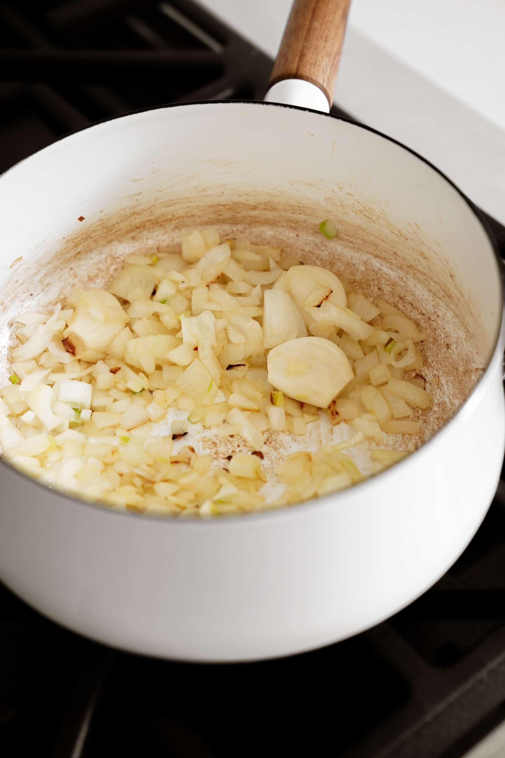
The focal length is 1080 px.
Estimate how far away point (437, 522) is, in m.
0.322
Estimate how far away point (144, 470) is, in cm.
39.0
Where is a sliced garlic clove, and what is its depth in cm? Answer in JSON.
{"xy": [309, 370], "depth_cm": 41.4}
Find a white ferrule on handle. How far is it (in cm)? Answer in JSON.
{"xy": [298, 95], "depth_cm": 40.9}
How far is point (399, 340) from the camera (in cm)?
43.3
